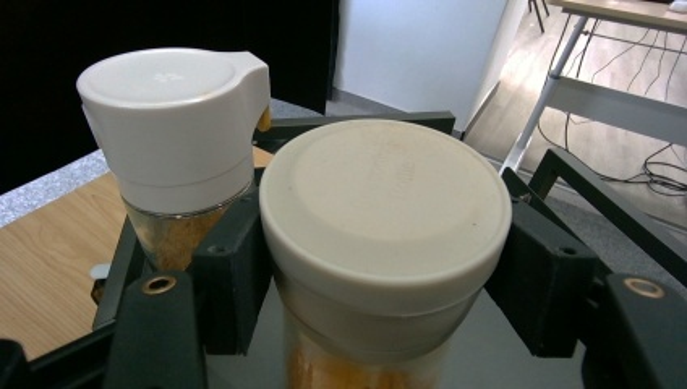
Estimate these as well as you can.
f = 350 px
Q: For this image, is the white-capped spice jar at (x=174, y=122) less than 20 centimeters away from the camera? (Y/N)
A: Y
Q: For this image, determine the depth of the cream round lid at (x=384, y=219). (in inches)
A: 2.4 inches
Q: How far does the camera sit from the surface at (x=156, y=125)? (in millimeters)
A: 122 millimeters
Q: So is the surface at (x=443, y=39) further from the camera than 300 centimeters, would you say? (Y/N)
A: N
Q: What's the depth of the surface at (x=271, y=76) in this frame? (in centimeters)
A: 142.8 centimeters
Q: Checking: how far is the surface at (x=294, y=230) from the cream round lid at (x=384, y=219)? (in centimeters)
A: 1.6 centimeters
